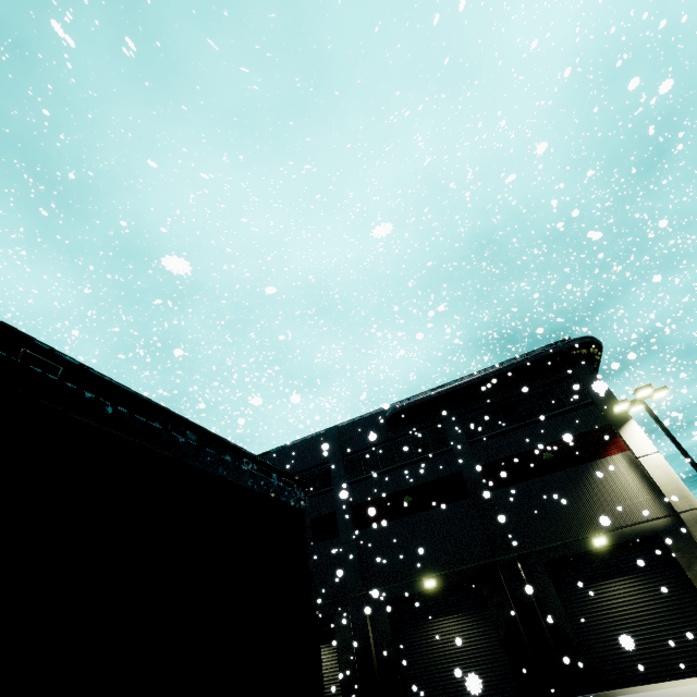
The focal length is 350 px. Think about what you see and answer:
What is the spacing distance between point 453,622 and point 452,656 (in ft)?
4.12

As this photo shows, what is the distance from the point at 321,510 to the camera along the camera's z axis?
22.1 metres

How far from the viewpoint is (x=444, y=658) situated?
16109 millimetres

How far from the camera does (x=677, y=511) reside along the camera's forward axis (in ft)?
49.8

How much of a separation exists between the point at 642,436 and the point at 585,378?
380 cm

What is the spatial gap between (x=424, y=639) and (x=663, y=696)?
900 cm

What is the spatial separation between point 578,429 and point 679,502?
4669mm

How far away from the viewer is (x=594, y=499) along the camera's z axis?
1675 centimetres

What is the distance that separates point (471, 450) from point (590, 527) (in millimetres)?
6246

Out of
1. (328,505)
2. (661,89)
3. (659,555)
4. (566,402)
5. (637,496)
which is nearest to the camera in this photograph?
(661,89)

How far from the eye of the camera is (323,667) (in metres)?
17.9

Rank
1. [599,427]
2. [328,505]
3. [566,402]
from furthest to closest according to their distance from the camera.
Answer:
[328,505] → [566,402] → [599,427]

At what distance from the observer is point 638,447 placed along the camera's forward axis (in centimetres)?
1697

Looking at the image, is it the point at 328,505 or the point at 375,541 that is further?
the point at 328,505

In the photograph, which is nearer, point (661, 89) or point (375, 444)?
point (661, 89)

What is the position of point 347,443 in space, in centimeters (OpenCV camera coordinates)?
(-4, 655, 2397)

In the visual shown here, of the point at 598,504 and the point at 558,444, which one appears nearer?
the point at 598,504

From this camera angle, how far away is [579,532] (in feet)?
53.5

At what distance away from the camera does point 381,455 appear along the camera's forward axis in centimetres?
2261

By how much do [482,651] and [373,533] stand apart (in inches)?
279

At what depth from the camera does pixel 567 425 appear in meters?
19.0

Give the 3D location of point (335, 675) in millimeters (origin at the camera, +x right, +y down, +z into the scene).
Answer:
(-628, 16404, 17469)

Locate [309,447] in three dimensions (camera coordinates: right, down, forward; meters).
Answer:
(-2.79, 7.10, 25.11)
